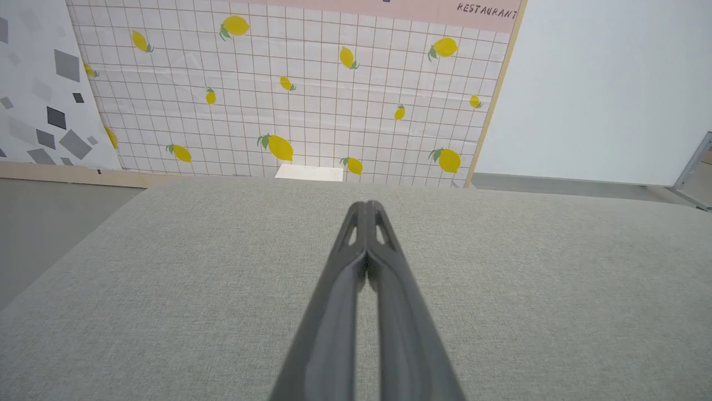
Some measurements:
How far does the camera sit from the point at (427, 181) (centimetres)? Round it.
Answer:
Close to 99 centimetres.
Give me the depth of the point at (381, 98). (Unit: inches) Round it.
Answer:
That's 33 inches.
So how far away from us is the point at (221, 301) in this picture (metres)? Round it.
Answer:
Estimated at 0.24 metres.
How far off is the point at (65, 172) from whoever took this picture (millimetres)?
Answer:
962 millimetres from the camera.
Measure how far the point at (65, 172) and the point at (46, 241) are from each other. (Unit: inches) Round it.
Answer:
It's about 14 inches.
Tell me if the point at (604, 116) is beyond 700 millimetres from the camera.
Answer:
yes
